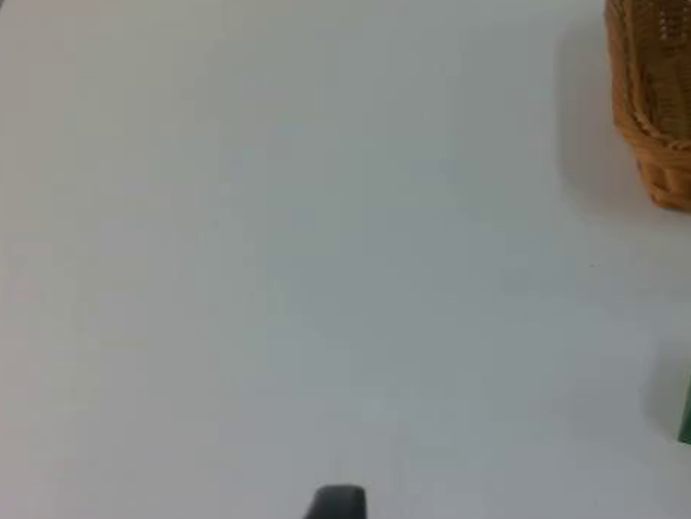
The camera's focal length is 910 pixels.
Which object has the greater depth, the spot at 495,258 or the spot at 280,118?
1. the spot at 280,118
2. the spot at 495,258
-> 1
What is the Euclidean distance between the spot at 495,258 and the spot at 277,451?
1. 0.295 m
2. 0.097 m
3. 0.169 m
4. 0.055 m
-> 3
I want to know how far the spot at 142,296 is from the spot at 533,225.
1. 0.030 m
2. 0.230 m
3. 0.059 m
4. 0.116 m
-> 2
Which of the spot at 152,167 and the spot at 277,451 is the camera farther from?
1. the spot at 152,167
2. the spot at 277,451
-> 1
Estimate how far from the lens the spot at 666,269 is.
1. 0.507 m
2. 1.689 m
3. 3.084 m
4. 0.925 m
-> 1
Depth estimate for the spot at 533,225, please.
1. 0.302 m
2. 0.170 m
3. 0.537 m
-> 3
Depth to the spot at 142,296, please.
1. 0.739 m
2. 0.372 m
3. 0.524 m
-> 3
